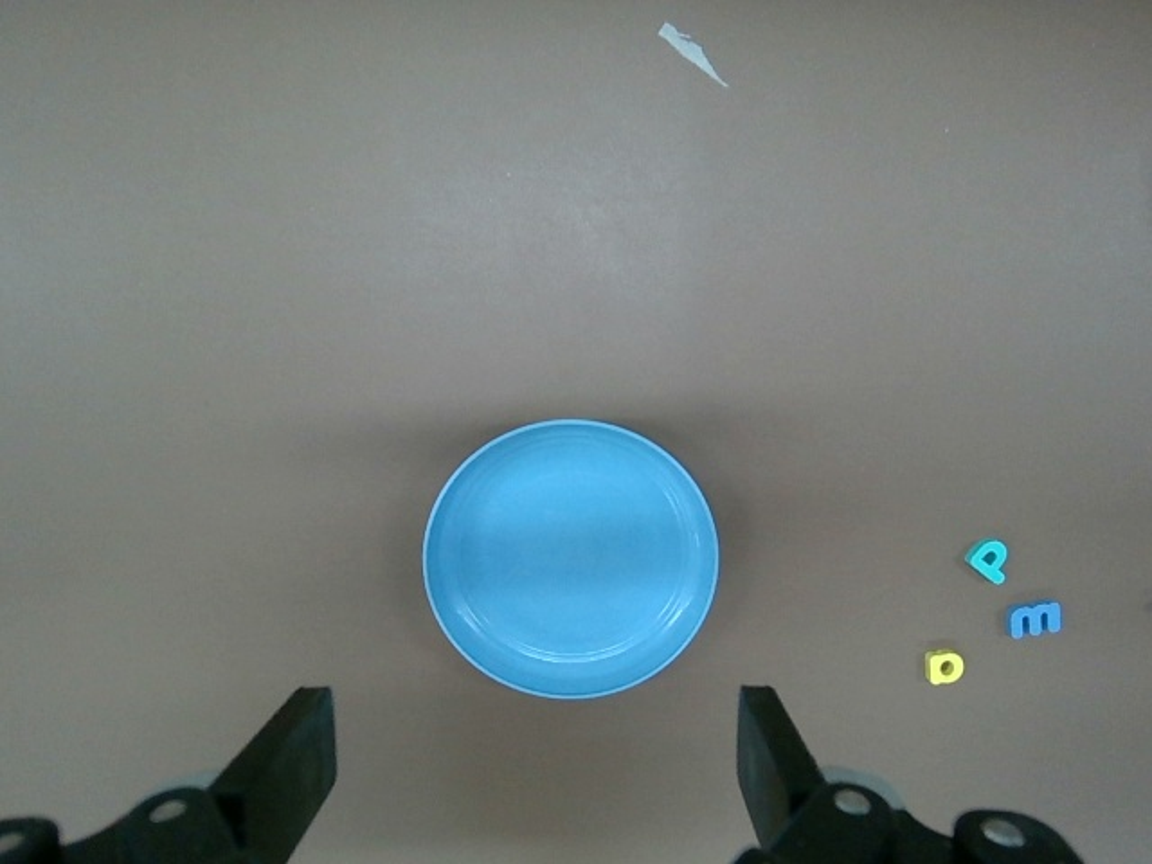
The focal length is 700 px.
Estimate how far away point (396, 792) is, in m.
0.519
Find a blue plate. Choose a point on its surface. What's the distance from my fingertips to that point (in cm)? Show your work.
Where the fingertips would meet: pixel (537, 703), depth: about 16.4 cm
Blue plate: pixel (573, 549), depth: about 48.5 cm
Ahead = object depth - fingertip depth = 48.5 - 16.4 = 32.1 cm
Right of the fingertips: about 0.5 cm
Down from the fingertips: about 1.4 cm
Total distance = sqrt(ahead^2 + right^2 + down^2) = sqrt(32.1^2 + 0.5^2 + 1.4^2) = 32.1 cm
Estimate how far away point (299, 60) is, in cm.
42.5
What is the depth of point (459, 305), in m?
0.456
